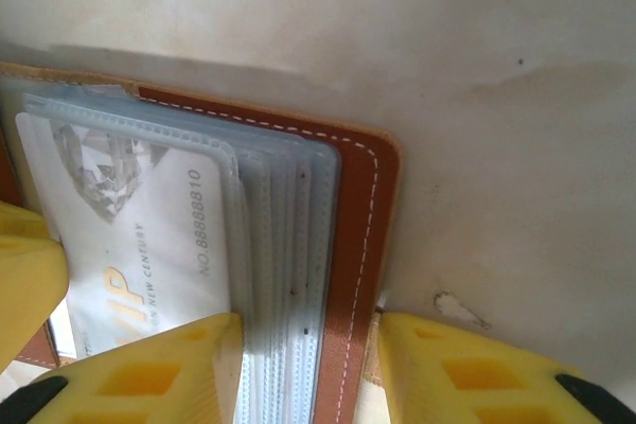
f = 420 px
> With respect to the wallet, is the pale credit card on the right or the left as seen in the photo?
Left
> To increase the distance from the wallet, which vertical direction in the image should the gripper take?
Down
